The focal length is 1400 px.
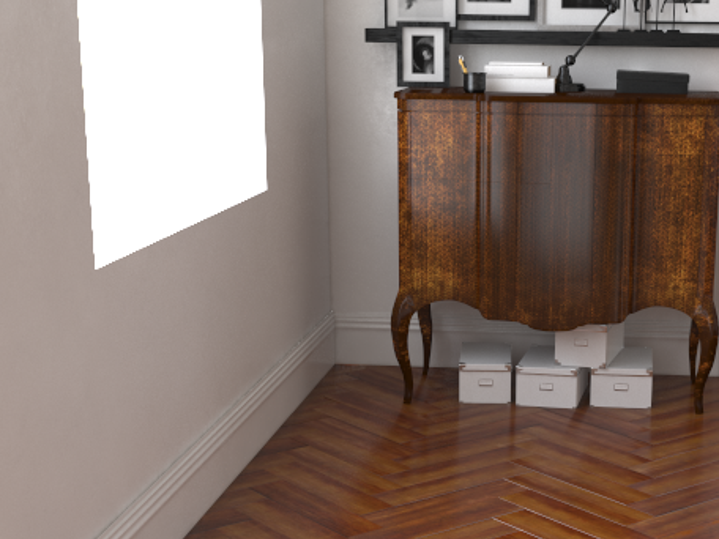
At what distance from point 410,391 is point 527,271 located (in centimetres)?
69

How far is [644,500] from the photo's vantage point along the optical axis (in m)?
4.33

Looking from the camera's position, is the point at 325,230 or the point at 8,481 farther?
the point at 325,230

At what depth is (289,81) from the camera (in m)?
5.36

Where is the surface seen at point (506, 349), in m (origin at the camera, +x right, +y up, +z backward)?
(0.61, -0.33, -5.74)

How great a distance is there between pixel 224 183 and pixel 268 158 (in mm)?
180

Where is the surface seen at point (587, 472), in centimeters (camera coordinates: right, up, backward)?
(76, -68, -462)

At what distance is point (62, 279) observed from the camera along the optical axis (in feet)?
10.8

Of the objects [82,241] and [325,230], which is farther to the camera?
[325,230]

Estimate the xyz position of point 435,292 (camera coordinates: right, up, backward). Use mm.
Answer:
(294, -88, -5389)

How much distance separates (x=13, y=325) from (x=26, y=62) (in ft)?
1.82

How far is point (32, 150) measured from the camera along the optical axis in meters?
3.13

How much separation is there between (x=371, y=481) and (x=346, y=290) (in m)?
1.66

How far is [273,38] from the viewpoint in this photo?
16.8ft

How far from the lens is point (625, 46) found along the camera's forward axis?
5.56 metres

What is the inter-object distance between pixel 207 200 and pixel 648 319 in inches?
83.2

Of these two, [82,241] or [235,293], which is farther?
[235,293]

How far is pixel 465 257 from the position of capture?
210 inches

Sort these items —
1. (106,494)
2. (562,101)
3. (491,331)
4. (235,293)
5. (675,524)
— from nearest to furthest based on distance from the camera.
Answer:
(106,494), (675,524), (235,293), (562,101), (491,331)

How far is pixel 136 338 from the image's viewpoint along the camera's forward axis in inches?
148

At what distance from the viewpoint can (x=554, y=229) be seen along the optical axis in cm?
521

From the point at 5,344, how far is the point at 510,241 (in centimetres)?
261

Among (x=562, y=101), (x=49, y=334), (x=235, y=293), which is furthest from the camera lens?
(x=562, y=101)
